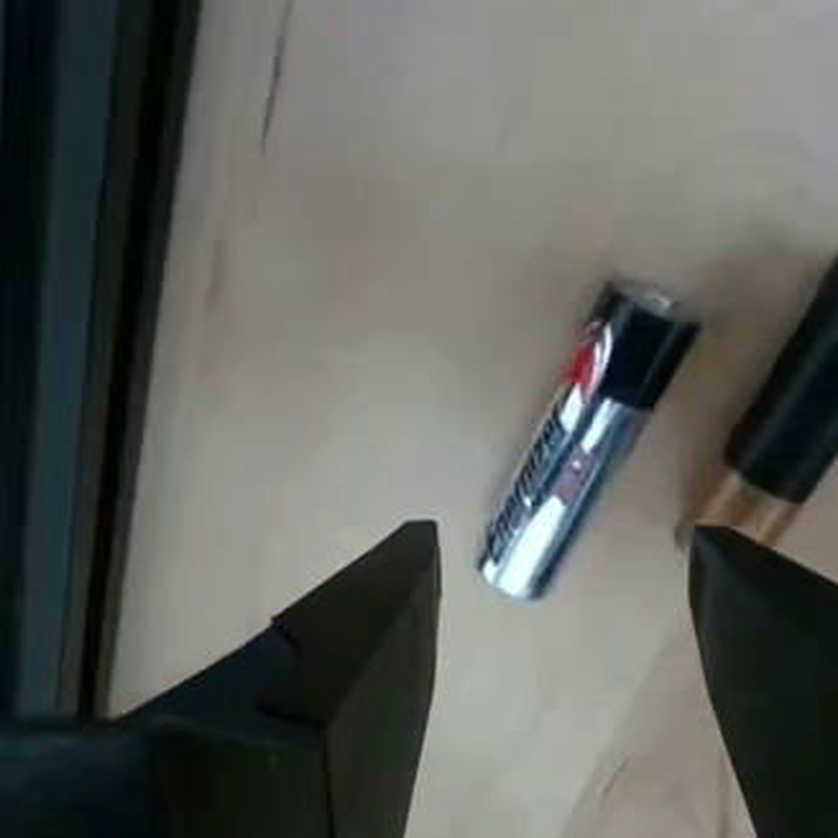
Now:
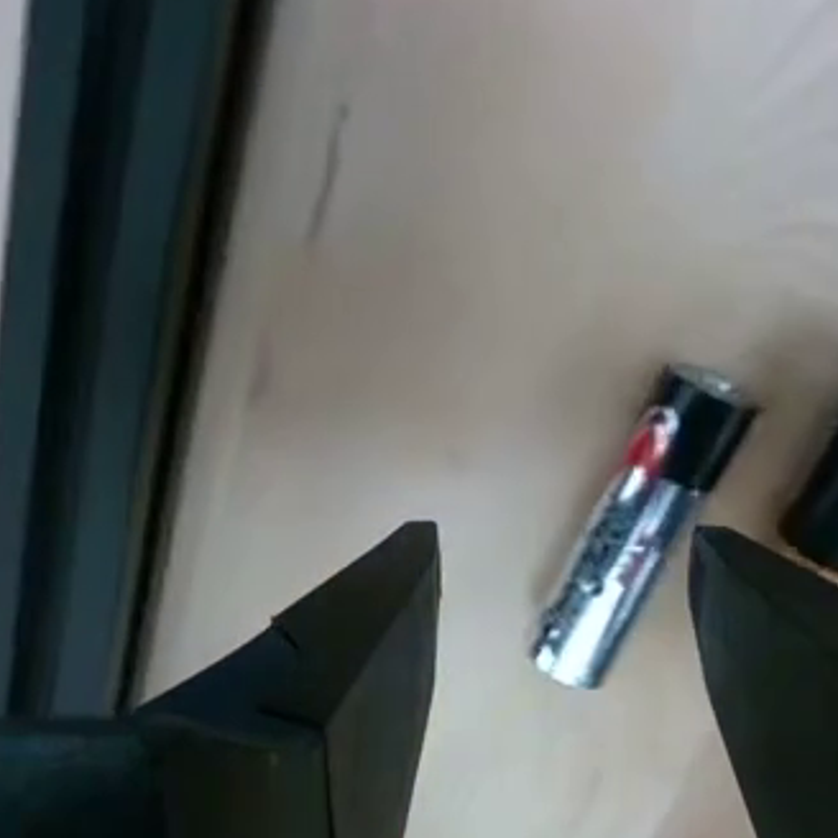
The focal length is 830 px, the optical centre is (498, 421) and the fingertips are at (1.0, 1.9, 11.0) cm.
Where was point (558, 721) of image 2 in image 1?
[506, 631]
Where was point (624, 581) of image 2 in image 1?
[566, 496]
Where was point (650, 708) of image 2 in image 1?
[595, 616]
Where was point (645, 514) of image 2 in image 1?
[585, 430]
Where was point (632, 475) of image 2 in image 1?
[572, 392]
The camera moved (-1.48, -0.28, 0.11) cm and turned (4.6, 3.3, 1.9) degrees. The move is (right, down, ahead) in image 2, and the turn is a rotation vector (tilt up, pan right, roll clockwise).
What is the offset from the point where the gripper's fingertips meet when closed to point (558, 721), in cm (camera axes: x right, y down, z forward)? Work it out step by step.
Match in image 1: (506, 631)
Lens distortion: small
Without the rotation = (506, 631) rotated by (-4.6, -3.3, -1.9) degrees = (466, 704)
Disparity in x = 466 - 558 = -92 px
Pixels from centre = 466 - 498 = -32 px
Depth = (focal length × move right - pixels from centre × move ahead) / disparity = (830 × (-1.48) - (-32) × 0.11) / (-92) = (-1228.4 - (-3.52)) / (-92) = -1224.88 / (-92) = 13.3 cm
Right of the camera = (x - centre x) × depth / focal length = (558 - 498) × 13.3 / 830 = 1.0 cm
Down from the camera = (y - centre y) × depth / focal length = (721 - 421) × 13.3 / 830 = 4.8 cm
Offset = (right, down, depth) - fingertips = (1.0, 4.8, 13.3) - (1.0, 1.9, 11.0) = (0.0, 2.9, 2.3) cm
Would the fingertips close on that exact spot? no
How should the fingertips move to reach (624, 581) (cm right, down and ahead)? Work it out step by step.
Match in image 1: (566, 496)
Lens distortion: small
Without the rotation = (566, 496) rotated by (-4.6, -3.3, -1.9) degrees = (522, 562)
Disparity in x = 522 - 624 = -102 px
Pixels from centre = 522 - 498 = 24 px
Depth = (focal length × move right - pixels from centre × move ahead) / disparity = (830 × (-1.48) - 24 × 0.11) / (-102) = (-1228.4 - 2.64) / (-102) = -1231.04 / (-102) = 12.1 cm
Right of the camera = (x - centre x) × depth / focal length = (624 - 498) × 12.1 / 830 = 1.8 cm
Down from the camera = (y - centre y) × depth / focal length = (581 - 421) × 12.1 / 830 = 2.3 cm
Offset = (right, down, depth) - fingertips = (1.8, 2.3, 12.1) - (1.0, 1.9, 11.0) = (0.8, 0.4, 1.1) cm
Would the fingertips close on that exact spot? maybe
